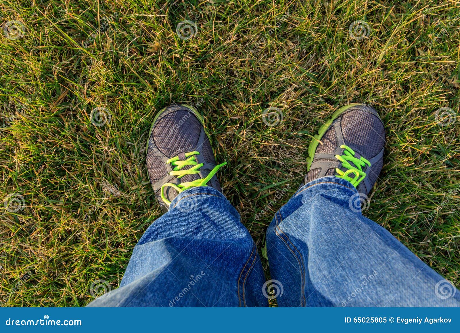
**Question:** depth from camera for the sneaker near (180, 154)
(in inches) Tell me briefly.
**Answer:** Approximately 20.8 inches.

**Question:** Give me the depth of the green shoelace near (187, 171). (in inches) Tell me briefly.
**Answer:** Looks like 20.4 inches.

